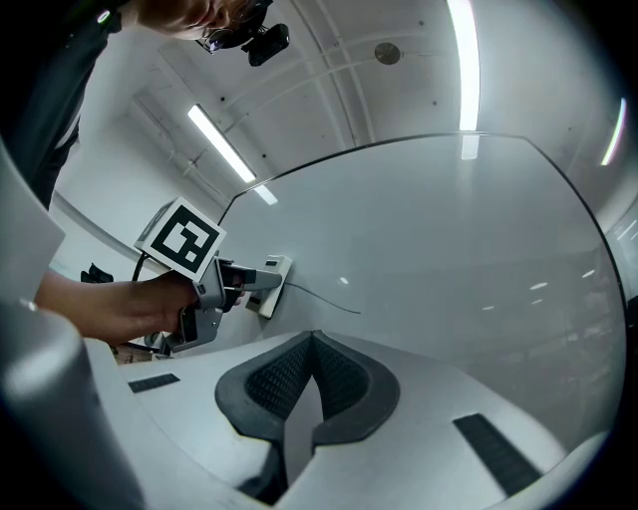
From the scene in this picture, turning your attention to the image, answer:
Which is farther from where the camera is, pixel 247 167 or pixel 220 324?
pixel 247 167

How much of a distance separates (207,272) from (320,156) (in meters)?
2.484

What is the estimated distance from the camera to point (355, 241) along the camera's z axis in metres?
0.260

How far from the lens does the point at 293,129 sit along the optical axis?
5.761ft

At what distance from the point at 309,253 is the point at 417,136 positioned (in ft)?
1.489

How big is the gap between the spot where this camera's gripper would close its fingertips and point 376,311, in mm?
126

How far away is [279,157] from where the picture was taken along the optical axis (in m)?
2.149

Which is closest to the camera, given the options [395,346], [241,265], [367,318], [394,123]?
[395,346]

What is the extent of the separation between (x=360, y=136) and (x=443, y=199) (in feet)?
6.940

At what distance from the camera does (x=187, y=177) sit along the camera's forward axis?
2.087 meters

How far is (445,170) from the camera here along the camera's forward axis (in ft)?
0.783

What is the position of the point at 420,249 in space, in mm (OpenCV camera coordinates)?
(155, -7, 202)

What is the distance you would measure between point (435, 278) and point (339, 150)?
240.1 cm

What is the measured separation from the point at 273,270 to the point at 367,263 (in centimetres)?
16.6

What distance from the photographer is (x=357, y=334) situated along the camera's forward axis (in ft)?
0.620

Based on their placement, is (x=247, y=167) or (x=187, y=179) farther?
(x=187, y=179)

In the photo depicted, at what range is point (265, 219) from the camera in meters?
0.425

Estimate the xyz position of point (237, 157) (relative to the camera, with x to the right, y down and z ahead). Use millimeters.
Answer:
(-1014, -1221, 1586)

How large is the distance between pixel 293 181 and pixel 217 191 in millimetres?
2827

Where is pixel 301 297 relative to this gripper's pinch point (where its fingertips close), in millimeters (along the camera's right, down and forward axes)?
(-21, 23, 148)

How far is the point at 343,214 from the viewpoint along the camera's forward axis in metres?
0.303

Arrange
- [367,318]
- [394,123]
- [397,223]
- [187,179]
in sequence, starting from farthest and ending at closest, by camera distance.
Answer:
[187,179]
[394,123]
[397,223]
[367,318]

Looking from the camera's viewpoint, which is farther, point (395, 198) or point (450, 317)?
point (395, 198)

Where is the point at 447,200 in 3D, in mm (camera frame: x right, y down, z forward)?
(232, -96, 212)

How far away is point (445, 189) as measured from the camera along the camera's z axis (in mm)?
223

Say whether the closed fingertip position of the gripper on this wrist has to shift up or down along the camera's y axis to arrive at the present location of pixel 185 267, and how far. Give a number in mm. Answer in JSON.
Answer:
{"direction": "up", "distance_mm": 39}

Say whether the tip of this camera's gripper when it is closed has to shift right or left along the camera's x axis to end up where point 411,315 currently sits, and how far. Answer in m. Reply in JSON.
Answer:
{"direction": "right", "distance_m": 0.129}
